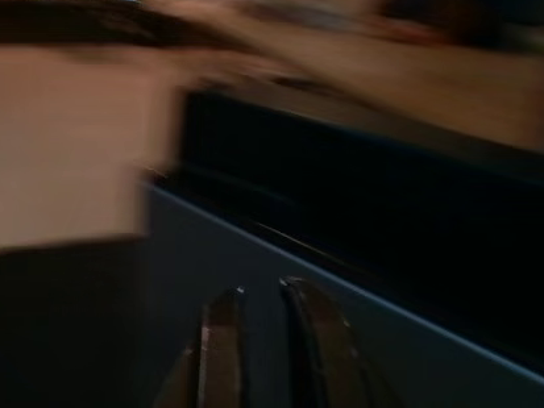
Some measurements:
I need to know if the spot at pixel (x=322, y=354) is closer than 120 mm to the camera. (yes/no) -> yes
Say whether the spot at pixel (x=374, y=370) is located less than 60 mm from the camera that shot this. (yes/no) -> no
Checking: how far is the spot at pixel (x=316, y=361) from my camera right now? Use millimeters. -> ~80 mm
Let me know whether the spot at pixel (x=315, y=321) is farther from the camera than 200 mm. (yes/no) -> no
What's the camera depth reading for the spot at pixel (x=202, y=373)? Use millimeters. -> ~77 mm
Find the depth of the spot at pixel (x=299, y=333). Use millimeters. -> ~87 mm
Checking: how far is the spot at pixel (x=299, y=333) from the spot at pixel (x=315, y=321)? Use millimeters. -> ~3 mm
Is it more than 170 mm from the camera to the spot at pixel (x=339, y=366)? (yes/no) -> no
